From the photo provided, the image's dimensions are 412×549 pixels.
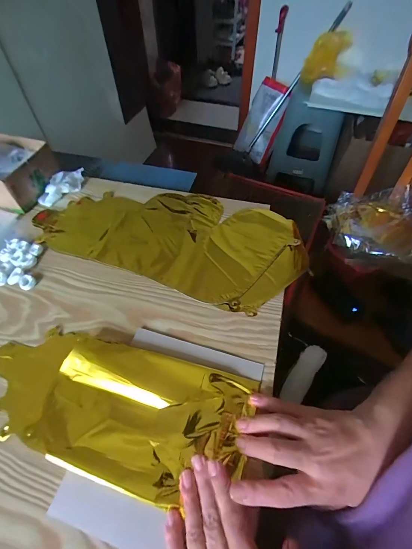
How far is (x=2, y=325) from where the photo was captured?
368mm

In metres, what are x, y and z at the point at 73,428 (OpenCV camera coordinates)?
(-0.137, 0.160, 0.281)

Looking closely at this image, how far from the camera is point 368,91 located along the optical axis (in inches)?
59.98

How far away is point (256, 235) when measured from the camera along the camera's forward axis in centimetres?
45.8

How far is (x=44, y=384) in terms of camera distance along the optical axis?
0.310m

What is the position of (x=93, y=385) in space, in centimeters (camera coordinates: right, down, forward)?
(-12.7, 12.6, 30.7)

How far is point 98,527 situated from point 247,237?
397 mm

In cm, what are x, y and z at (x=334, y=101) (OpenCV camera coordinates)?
(73.8, -99.5, 155.5)

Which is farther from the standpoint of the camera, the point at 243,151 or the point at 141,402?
the point at 243,151

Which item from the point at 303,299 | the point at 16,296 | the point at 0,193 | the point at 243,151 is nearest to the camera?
the point at 16,296

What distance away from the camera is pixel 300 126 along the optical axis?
5.333ft

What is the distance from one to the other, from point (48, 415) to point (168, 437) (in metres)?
0.130

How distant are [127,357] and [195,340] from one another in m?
0.085

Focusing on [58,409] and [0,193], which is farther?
[0,193]

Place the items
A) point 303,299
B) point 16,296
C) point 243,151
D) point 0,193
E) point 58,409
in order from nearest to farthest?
point 58,409
point 16,296
point 0,193
point 303,299
point 243,151

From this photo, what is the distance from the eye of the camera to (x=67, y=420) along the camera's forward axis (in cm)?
28.6

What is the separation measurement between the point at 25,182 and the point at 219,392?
48.3 cm

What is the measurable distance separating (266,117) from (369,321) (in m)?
1.587

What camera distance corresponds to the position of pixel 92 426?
28.3 centimetres

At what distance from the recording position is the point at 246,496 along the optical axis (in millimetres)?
232

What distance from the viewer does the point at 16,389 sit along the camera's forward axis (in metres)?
0.312

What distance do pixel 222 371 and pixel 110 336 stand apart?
0.151 meters

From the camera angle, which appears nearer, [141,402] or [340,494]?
[340,494]
